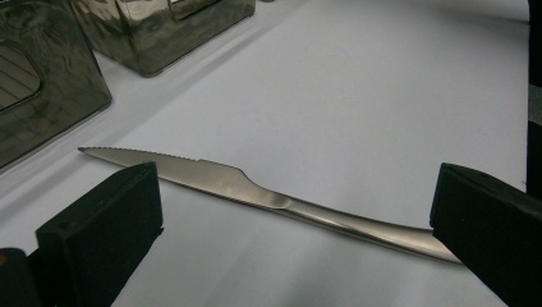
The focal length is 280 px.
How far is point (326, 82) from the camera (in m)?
0.23
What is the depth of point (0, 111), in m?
0.14
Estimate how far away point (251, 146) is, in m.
0.18
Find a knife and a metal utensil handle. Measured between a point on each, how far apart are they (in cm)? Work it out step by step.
Knife: at (220, 181), depth ≈ 16.0 cm
Metal utensil handle: at (413, 239), depth ≈ 14.4 cm
Offset in the image plane ≈ 10.7 cm
Depth offset = 16.0 − 14.4 = 1.6 cm
Distance = √(offset in the image plane² + depth offset²) = √(10.7² + 1.6²) = 10.8 cm
